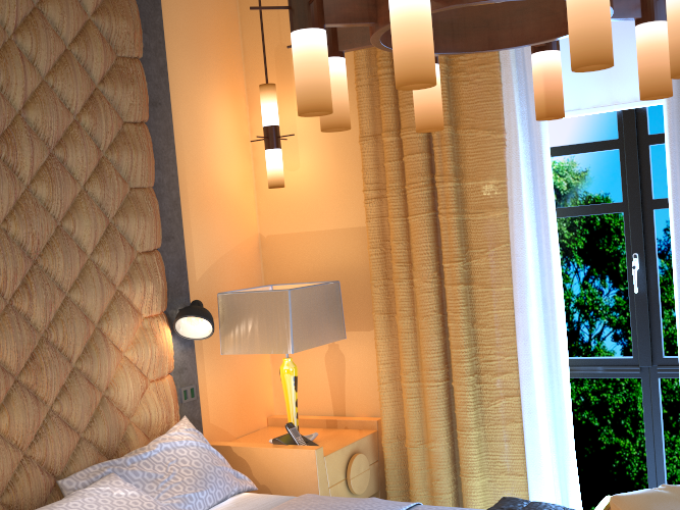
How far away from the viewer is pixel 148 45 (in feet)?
14.1

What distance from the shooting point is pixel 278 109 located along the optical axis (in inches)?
194

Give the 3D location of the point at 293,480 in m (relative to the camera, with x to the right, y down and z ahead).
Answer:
(-0.22, 1.05, 4.18)

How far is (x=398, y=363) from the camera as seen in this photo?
14.8 ft

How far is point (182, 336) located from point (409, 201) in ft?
4.11

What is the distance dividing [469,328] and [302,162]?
132 centimetres

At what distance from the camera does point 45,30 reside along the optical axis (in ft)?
12.1

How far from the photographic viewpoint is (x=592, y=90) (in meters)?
4.30

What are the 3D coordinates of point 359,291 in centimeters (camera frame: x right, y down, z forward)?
(10, 19, 475)

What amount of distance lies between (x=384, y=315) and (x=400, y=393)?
0.40 m

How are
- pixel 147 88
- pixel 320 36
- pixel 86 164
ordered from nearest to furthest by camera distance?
pixel 320 36 → pixel 86 164 → pixel 147 88

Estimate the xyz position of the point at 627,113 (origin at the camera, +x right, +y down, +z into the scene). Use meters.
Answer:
(1.35, -0.66, 4.23)

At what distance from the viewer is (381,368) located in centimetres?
448

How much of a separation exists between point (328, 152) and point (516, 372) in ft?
5.00

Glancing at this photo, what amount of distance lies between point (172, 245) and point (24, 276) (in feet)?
2.95

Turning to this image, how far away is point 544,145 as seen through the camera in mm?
4120

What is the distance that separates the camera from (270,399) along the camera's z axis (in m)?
5.03

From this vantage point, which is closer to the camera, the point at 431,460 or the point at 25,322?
the point at 25,322

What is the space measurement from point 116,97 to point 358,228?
1398 mm

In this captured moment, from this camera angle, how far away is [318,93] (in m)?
2.18

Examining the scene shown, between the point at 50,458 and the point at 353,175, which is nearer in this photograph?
the point at 50,458

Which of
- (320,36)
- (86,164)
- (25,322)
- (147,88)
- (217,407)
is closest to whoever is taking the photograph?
(320,36)

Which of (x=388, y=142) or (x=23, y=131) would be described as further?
(x=388, y=142)
